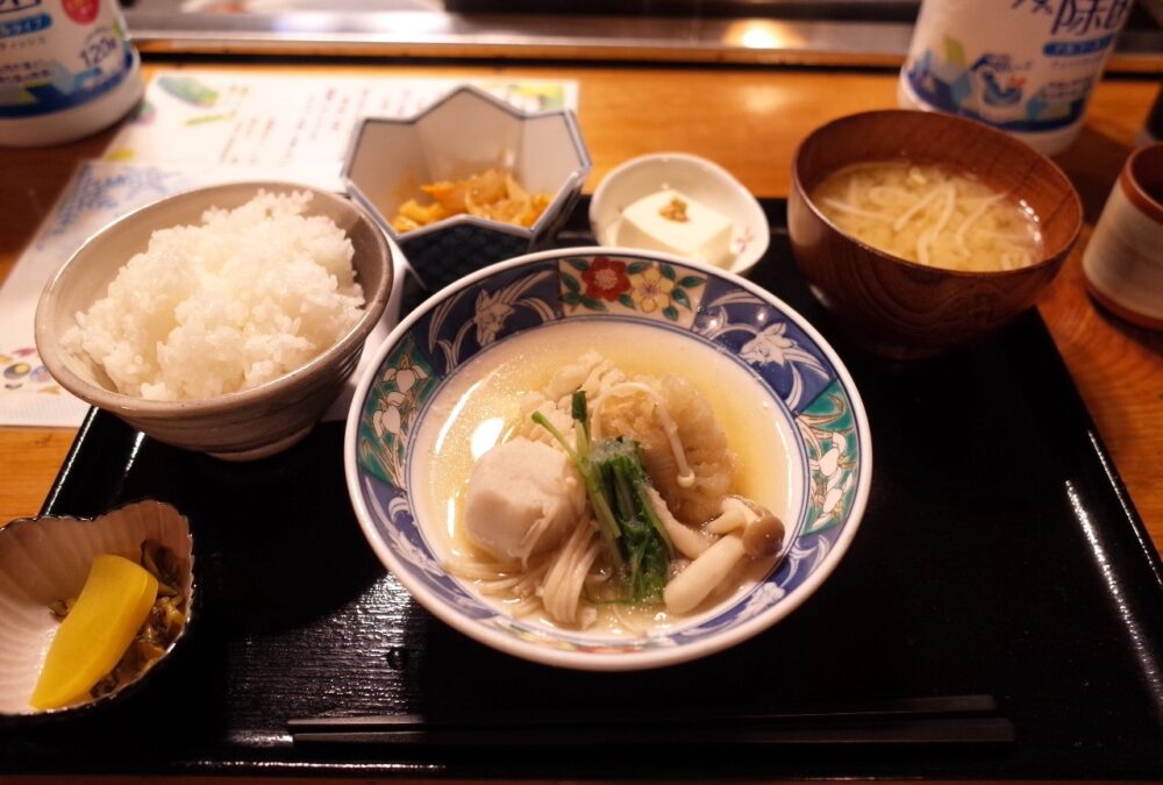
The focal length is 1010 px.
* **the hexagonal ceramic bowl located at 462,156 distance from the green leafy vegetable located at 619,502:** 247 mm.
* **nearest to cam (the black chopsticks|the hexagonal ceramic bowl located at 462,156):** The black chopsticks.
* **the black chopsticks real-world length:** 216 mm.
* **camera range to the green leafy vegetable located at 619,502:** 334 mm.
